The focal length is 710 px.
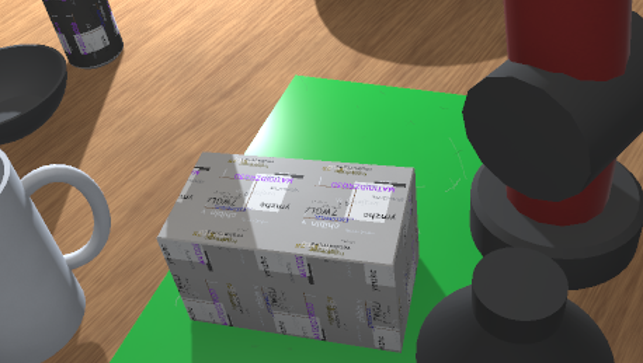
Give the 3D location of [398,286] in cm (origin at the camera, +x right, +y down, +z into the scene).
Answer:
(3.8, 5.2, 35.5)

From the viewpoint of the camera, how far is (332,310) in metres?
0.375

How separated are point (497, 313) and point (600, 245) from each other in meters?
0.177

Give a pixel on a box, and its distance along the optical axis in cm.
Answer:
(296, 247), 35.1 cm

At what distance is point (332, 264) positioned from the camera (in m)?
0.346

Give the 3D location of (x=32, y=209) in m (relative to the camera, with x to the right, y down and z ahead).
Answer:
(-0.159, 0.015, 0.382)

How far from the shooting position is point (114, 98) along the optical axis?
595mm

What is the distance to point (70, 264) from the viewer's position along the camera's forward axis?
0.424 meters

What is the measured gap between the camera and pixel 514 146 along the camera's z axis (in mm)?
356

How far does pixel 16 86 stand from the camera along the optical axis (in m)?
0.611

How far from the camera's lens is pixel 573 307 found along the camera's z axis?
26.5cm

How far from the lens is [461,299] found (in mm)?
267
